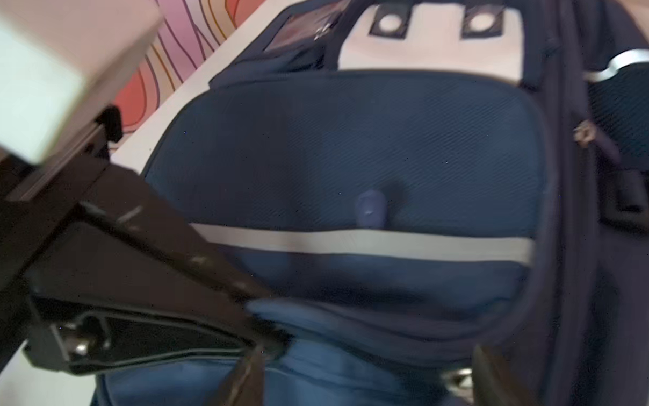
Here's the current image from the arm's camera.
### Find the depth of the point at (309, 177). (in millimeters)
About 187 millimeters.

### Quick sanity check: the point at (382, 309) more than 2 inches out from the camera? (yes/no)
Yes

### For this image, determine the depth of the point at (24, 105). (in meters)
Around 0.070 meters.

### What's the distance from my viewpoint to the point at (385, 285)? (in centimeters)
14.1 centimeters, roughly.

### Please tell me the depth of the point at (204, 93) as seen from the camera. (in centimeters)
Roughly 24.9 centimeters from the viewpoint.

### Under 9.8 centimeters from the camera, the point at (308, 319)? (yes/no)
No

